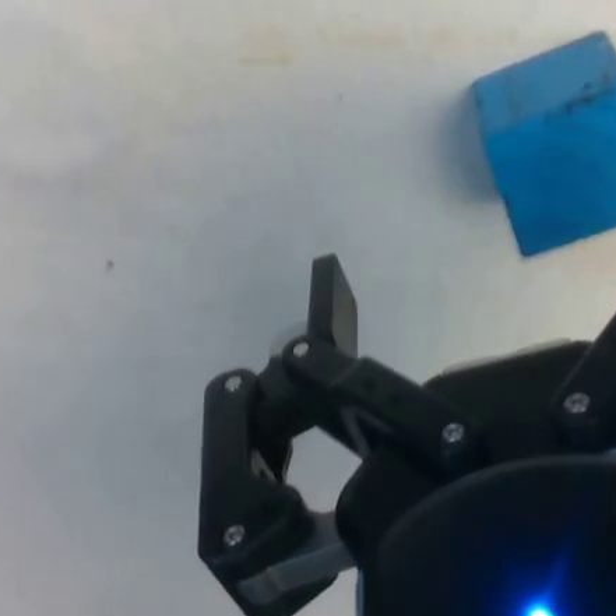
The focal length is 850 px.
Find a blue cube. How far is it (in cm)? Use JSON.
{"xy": [560, 125], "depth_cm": 26.8}
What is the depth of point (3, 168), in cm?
33.9
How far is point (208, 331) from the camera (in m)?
0.382
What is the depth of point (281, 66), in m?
0.311
